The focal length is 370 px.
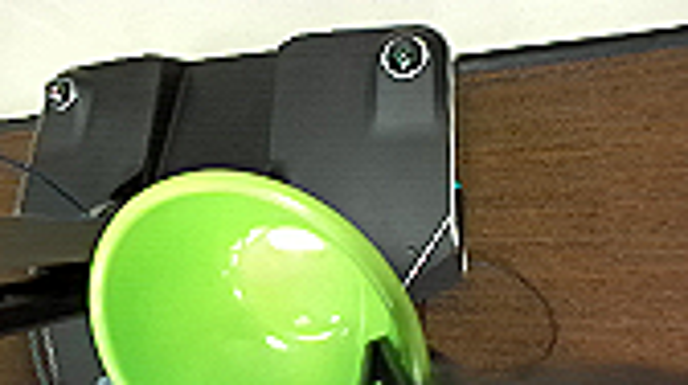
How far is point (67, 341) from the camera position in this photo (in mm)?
498

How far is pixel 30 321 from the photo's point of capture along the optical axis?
250 millimetres

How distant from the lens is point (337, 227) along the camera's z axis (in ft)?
0.38

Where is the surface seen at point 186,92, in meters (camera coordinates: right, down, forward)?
(-0.251, -0.161, 0.592)

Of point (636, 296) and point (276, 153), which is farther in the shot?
point (636, 296)

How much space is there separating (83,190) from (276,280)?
1.710ft

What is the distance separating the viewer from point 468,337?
659 millimetres

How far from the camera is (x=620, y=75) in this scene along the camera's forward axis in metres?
0.65

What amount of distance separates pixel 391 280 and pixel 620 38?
0.78 meters

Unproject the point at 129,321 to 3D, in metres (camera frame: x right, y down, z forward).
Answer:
(-0.087, 0.053, 0.151)

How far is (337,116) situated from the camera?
47.1cm

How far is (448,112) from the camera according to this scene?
437 millimetres

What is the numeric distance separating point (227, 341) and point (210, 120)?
0.46 metres

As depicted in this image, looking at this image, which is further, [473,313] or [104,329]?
[473,313]

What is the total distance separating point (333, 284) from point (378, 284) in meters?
0.05

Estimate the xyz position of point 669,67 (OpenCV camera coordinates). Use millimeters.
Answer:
(558, -214, 630)

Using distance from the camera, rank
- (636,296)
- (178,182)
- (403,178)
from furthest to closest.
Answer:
1. (636,296)
2. (403,178)
3. (178,182)

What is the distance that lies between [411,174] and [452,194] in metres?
0.05

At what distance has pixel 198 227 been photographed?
0.16 meters

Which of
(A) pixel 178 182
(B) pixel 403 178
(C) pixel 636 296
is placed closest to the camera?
(A) pixel 178 182

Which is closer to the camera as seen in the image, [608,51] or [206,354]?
[206,354]

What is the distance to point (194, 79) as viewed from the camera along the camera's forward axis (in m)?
0.60

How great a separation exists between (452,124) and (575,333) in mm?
450
